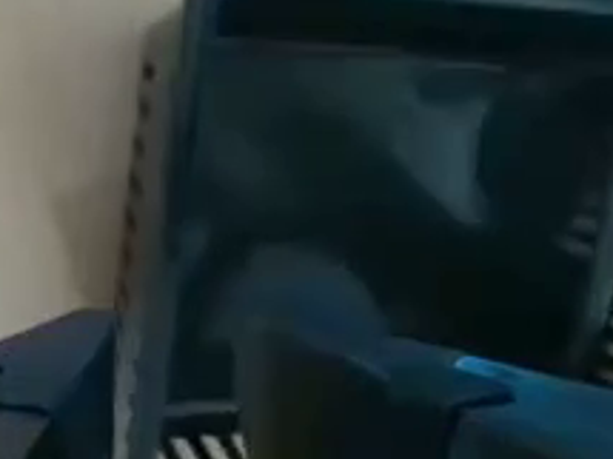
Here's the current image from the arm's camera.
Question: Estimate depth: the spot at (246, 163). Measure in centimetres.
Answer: 21.2cm.

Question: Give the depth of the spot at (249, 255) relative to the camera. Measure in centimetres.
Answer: Roughly 21.9cm from the viewpoint.

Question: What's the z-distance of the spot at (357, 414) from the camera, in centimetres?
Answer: 7.5cm, roughly.

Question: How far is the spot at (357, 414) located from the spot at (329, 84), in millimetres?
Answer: Best guess: 149mm.

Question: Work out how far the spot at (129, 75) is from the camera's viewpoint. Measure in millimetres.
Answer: 193mm or so.

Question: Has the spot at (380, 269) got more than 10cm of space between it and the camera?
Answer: Yes.

